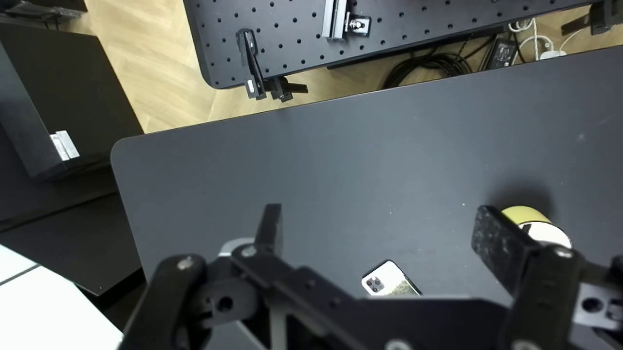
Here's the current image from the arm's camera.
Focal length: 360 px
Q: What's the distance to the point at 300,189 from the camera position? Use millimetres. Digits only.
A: 671
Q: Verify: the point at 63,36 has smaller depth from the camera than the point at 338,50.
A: no
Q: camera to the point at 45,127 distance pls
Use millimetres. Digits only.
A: 1221
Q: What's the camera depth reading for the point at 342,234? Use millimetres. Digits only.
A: 671
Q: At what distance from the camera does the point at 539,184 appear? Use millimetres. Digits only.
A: 563
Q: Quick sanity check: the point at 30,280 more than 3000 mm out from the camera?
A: no
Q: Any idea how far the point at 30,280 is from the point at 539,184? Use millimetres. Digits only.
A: 1327
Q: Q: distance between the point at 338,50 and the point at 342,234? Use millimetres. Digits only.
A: 329
